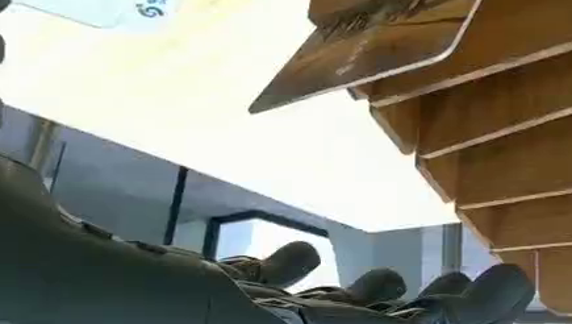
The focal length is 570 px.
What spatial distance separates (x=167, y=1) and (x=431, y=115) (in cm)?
13.4

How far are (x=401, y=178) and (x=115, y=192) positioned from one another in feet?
11.289

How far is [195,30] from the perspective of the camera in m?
0.324

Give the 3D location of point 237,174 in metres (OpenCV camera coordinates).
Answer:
(-0.044, 0.012, 0.563)

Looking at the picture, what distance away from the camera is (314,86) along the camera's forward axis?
119mm

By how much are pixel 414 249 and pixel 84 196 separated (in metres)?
2.791

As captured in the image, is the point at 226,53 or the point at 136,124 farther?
the point at 136,124

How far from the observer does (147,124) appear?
1.537 ft

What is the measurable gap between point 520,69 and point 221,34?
0.663ft

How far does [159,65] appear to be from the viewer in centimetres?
36.9

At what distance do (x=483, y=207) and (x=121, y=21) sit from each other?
0.587 feet

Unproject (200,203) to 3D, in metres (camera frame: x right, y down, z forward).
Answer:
(-0.526, 0.262, 3.808)

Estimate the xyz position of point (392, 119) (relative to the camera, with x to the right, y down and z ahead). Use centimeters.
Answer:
(3.3, -1.3, 17.4)

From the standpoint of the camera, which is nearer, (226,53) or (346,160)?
(226,53)

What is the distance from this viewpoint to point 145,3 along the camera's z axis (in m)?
0.255

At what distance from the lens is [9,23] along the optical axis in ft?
1.148

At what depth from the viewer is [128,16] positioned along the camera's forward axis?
0.873 feet

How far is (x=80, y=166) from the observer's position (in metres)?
3.379

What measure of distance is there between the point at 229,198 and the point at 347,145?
321.3 centimetres

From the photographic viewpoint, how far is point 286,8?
11.37 inches
